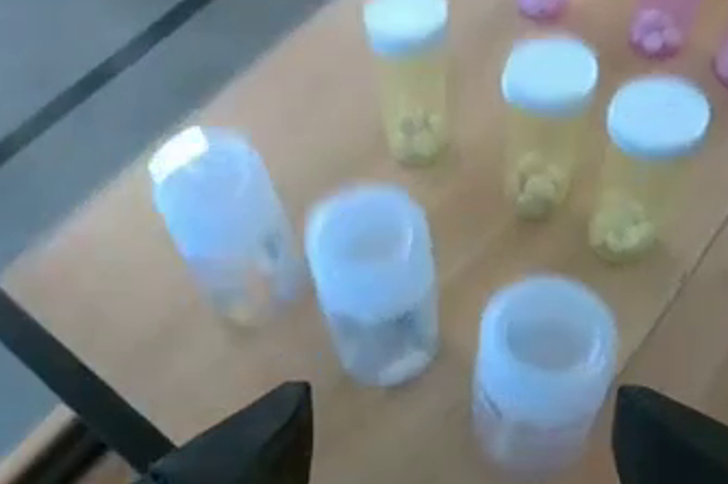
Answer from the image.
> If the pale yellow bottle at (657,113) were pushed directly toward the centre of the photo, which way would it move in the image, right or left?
left
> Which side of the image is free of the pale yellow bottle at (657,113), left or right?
left
